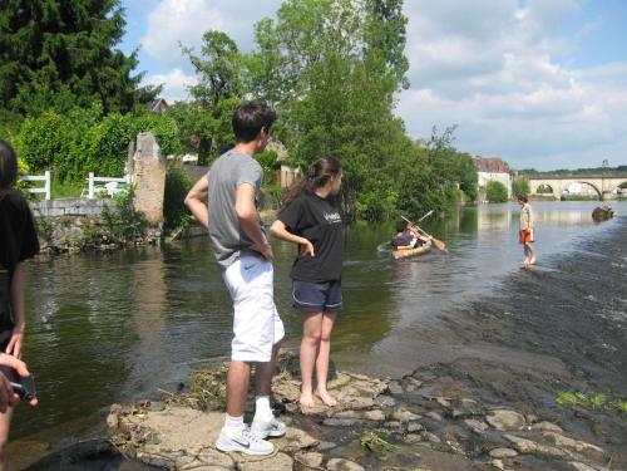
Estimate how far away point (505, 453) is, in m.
4.223
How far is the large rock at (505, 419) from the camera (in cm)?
485.9
